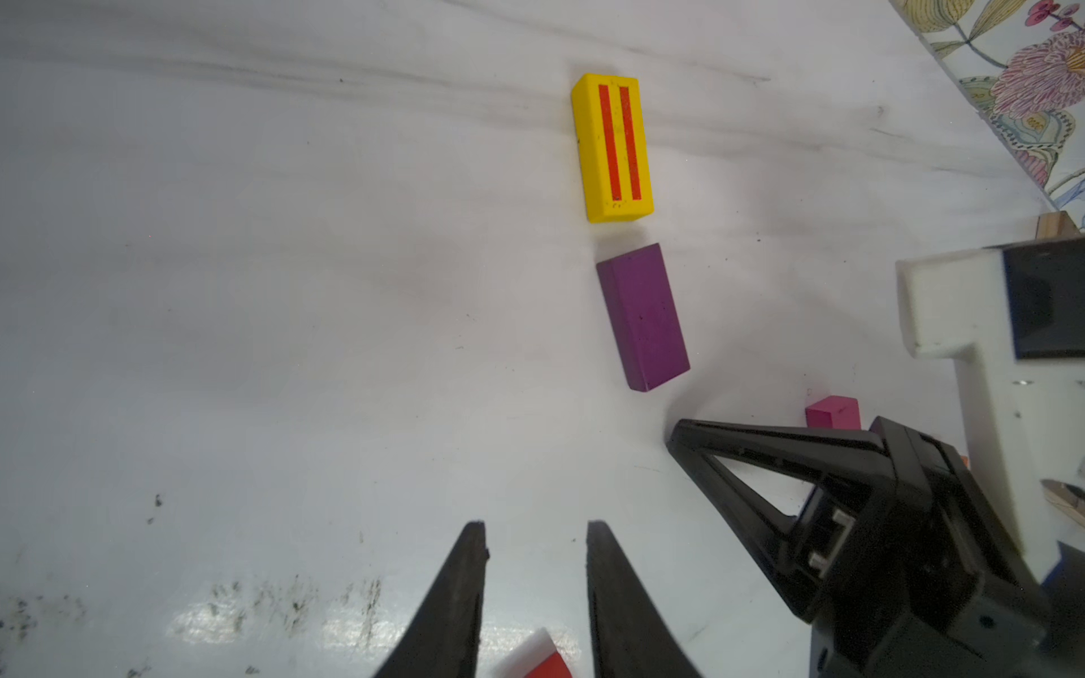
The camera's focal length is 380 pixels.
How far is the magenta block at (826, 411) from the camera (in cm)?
22.1
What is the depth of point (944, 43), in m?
0.332
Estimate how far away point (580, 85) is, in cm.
16.6
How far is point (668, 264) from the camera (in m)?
0.195
